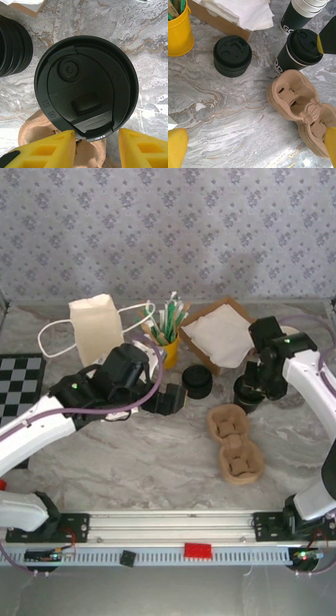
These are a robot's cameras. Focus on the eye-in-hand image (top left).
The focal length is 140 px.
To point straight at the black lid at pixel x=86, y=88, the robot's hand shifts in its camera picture up.
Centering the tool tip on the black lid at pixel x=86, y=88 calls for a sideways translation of 0.008 meters to the left.
